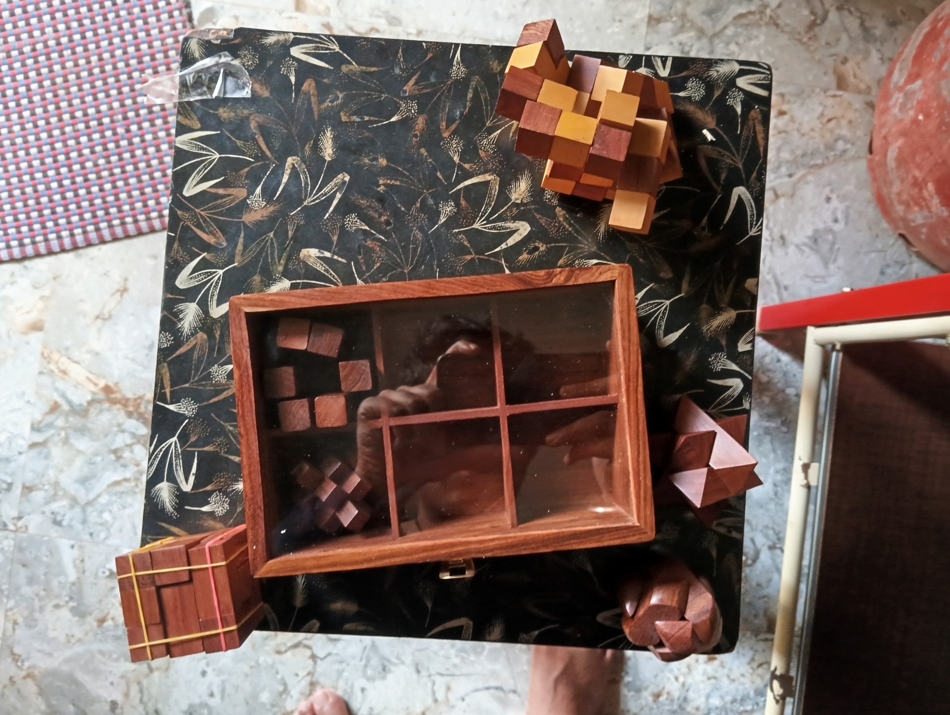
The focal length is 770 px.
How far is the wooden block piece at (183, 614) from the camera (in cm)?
44.5
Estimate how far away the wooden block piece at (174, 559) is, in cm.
44.5
